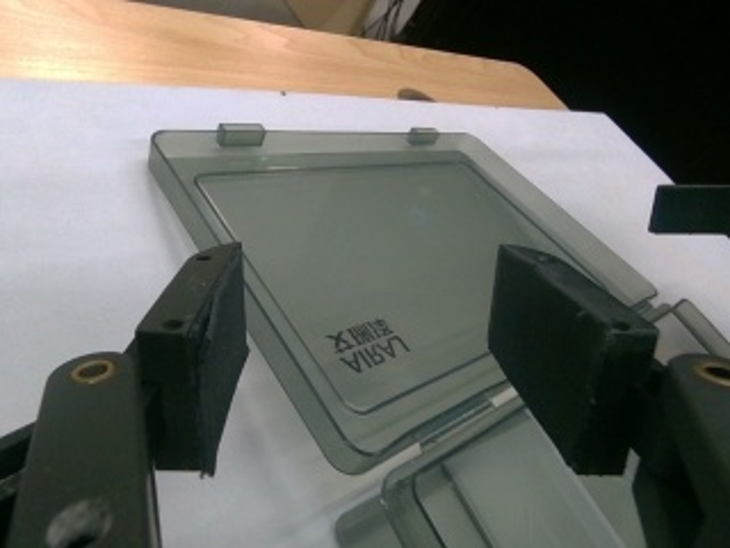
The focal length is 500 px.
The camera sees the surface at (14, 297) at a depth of 126 mm.
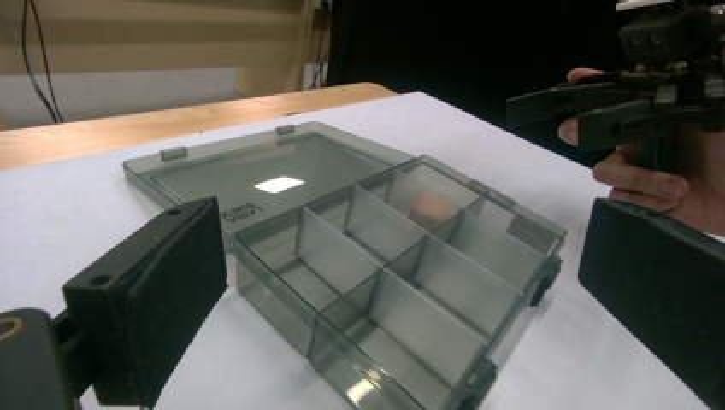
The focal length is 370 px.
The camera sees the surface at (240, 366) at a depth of 180 mm.
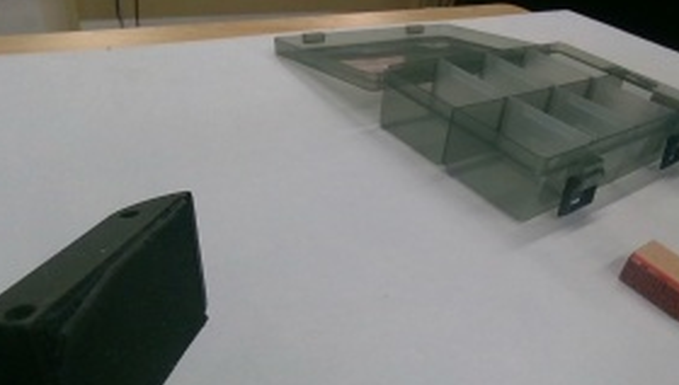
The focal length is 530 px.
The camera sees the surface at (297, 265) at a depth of 234 mm.
